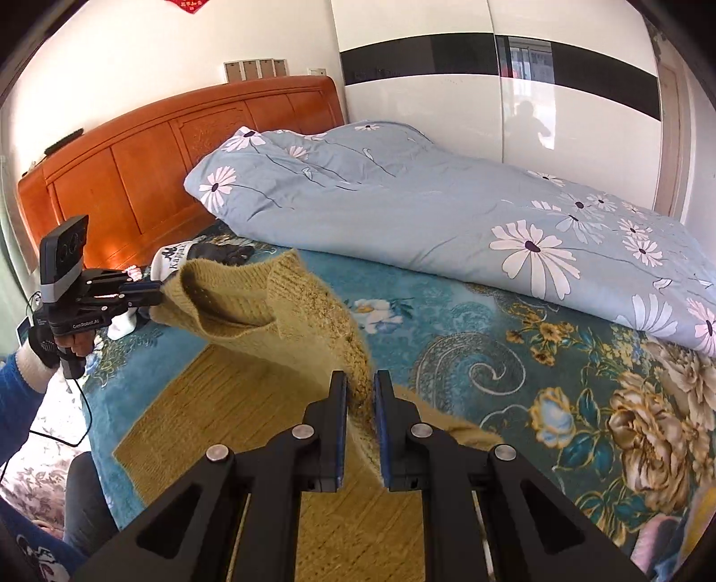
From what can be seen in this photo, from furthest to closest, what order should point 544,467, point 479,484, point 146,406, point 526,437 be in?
1. point 146,406
2. point 526,437
3. point 544,467
4. point 479,484

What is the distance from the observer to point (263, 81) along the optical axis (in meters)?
0.966

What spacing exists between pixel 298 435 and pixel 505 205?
74.3cm

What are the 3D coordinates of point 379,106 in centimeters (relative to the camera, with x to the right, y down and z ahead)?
(15.4, -135.8, 148.0)

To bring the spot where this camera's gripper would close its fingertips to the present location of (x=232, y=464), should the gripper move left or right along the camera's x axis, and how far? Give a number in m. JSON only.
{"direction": "left", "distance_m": 0.038}

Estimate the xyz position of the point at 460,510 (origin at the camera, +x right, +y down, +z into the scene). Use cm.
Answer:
(2.5, 4.9, 4.9)

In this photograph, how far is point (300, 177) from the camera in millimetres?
861

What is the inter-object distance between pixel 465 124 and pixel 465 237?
130.3 centimetres

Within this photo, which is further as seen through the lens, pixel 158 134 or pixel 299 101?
pixel 299 101

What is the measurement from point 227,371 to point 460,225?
0.526 metres

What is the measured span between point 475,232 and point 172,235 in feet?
3.476

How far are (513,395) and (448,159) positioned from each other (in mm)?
1231

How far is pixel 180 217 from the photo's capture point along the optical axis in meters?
0.894

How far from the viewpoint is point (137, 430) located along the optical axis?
29.0 cm

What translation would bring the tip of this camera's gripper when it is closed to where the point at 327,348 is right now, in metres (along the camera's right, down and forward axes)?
(-0.015, -0.017, 0.002)

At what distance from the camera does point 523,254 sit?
424mm

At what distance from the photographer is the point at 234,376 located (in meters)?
0.366

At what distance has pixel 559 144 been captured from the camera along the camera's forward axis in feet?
3.294

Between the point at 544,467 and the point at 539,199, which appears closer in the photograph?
the point at 544,467

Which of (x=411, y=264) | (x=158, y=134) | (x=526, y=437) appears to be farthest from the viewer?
(x=158, y=134)

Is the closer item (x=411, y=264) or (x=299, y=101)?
(x=411, y=264)

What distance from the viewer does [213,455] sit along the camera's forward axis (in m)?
0.066

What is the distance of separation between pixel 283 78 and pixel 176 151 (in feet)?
2.458

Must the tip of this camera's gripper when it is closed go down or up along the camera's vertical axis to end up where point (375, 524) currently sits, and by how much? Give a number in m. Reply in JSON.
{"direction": "down", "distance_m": 0.163}

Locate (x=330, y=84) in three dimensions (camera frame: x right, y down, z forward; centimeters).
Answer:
(-16.0, -138.4, 128.0)

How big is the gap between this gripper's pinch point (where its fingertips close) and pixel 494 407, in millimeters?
244

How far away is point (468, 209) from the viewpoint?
0.609 meters
